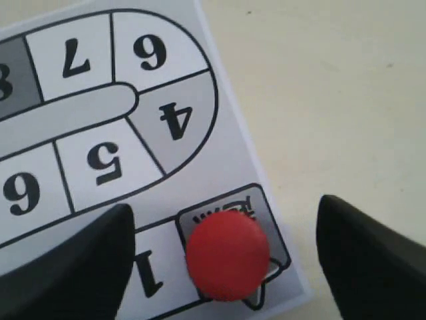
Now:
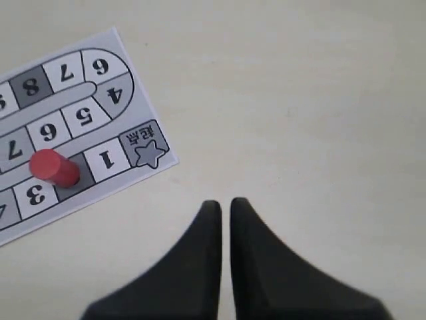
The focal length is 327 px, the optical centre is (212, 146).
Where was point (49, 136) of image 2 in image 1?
[23, 203]
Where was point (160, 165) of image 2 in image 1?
[267, 301]
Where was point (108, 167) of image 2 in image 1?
[148, 294]
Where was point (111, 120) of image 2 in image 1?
[163, 176]
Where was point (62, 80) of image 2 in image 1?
[66, 74]
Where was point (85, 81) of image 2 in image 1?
[114, 82]
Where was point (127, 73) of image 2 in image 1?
[205, 71]
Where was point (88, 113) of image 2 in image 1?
[114, 156]
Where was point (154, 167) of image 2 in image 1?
[256, 305]
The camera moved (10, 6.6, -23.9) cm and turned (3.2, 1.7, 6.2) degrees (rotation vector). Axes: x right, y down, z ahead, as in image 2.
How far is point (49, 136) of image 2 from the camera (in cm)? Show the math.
Same point in image 1: (23, 203)
Lens distortion: small
Without the rotation = (23, 203) rotated by (-3.2, -1.7, -6.2) degrees = (16, 245)
Disparity in y = 245 − 136 = 109 px
Pixels from centre = 245 − 146 = 99 px
Depth = (focal length × move down − pixels from centre × move ahead) / disparity = (327 × 6.6 − 99 × (-23.9)) / 109 = (2158.2 − (-2366.1)) / 109 = 4524.3 / 109 = 41.5 cm
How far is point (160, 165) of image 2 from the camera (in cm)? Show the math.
Same point in image 1: (267, 301)
Lens distortion: small
Without the rotation = (267, 301) rotated by (-3.2, -1.7, -6.2) degrees = (276, 316)
Disparity in y = 316 − 165 = 151 px
Pixels from centre = 316 − 146 = 170 px
Depth = (focal length × move down − pixels from centre × move ahead) / disparity = (327 × 6.6 − 170 × (-23.9)) / 151 = (2158.2 − (-4063)) / 151 = 6221.2 / 151 = 41.2 cm
